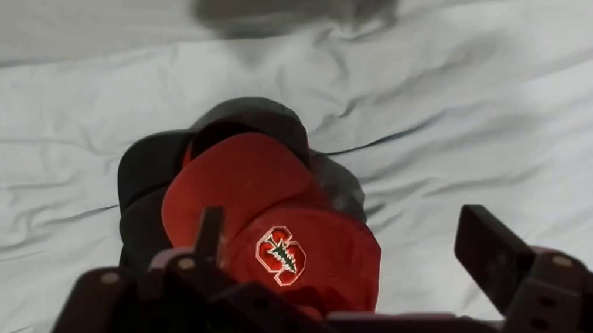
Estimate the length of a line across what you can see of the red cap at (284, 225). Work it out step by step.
Real size ≈ 19.3 cm
Opposite edges: (182, 169), (378, 276)
Apparent size = √((378 - 182)² + (276 - 169)²) = 223 px
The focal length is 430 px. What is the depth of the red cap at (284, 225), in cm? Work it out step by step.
Distance = focal length · real size / apparent size = 430 · 19.3 / 223 = 37.2 cm
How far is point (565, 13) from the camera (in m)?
0.40
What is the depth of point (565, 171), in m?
0.44
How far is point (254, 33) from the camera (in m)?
0.43
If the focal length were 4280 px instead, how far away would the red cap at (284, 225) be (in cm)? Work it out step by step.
Distance = focal length · real size / apparent size = 4280 · 19.3 / 223 = 370.4 cm
